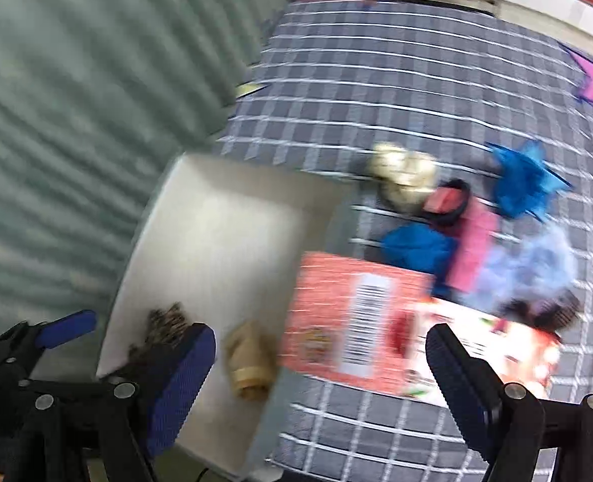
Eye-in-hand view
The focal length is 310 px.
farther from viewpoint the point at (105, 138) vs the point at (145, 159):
point at (145, 159)
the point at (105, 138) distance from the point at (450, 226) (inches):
33.2
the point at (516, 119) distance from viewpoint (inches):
12.7
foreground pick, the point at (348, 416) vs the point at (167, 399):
point at (167, 399)
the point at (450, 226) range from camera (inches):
10.5
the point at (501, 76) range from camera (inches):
13.7
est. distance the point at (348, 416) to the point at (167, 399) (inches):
10.5
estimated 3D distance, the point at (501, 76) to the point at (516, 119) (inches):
3.5
